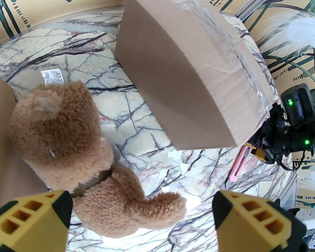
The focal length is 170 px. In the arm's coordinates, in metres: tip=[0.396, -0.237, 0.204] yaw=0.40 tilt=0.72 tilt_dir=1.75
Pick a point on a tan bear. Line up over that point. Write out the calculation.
Tan bear: pixel (61, 138)
Going straight down, the gripper lands at: (118, 177)
Error right in the image ≈ -0.060 m
Error up in the image ≈ 0.040 m
Image right, in the arm's axes = (cos(yaw), sin(yaw)) = (cos(0.40), sin(0.40)) = (0.921, 0.389)
Image up, in the arm's axes = (-sin(yaw), cos(yaw)) = (-0.389, 0.921)
Move = error right · image right + error up · image up = -0.060 · (0.921, 0.389) + 0.040 · (-0.389, 0.921) = (-0.071, 0.014) m
Goal = tip + move = (0.396, -0.237) + (-0.071, 0.014) = (0.325, -0.223) m
Distance to move = √((-0.071)² + 0.014²) = 0.072 m
Lined up before moving (within 0.02 m)? 0.072 ≥ 0.02, so no
